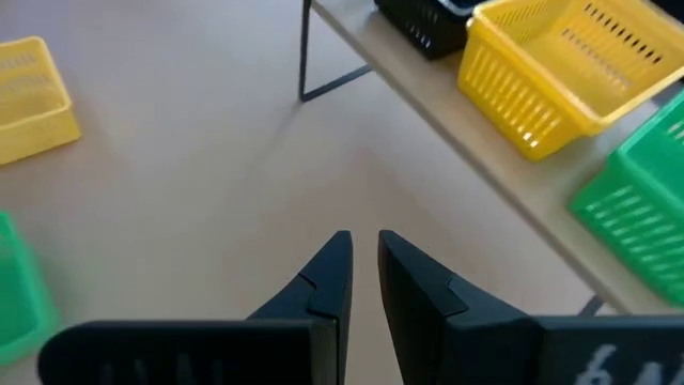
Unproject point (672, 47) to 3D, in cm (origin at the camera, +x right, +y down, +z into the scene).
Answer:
(24.8, -10.8, 25.6)

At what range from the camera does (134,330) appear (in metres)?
0.033

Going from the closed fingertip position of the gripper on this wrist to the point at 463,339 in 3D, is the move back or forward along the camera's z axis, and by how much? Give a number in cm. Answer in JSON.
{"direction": "back", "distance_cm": 5.4}

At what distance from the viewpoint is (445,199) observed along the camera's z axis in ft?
1.323

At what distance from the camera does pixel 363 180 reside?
1.321ft

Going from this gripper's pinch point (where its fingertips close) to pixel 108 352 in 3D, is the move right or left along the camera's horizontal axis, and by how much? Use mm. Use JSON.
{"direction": "left", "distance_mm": 33}

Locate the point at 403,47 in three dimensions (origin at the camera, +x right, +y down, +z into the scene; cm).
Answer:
(5.6, -12.8, 30.4)

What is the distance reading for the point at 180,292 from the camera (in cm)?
32.1

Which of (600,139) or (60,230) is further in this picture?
(60,230)

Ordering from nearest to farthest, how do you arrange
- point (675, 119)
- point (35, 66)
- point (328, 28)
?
point (675, 119) → point (35, 66) → point (328, 28)

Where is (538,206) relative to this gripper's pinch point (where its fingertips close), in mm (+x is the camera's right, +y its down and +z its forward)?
(130, -8, 135)

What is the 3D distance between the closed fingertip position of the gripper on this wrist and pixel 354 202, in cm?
27.8

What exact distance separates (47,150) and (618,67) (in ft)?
1.836

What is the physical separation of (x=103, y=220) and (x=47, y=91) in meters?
0.186

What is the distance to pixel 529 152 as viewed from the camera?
0.256m

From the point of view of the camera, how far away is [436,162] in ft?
1.400

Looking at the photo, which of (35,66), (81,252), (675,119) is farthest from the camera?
(35,66)

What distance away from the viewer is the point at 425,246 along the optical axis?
37.3cm

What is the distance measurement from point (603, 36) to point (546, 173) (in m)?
0.136

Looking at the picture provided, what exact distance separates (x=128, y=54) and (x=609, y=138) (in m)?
0.546

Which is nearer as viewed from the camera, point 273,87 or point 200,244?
point 200,244

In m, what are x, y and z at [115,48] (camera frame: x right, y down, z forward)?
(-0.296, -0.190, 0.453)

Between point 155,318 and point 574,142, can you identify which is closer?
point 574,142

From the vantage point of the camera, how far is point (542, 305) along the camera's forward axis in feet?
1.170

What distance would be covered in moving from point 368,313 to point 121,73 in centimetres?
41.7

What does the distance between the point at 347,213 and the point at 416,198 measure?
0.272 feet

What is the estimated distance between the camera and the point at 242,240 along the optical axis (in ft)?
1.154
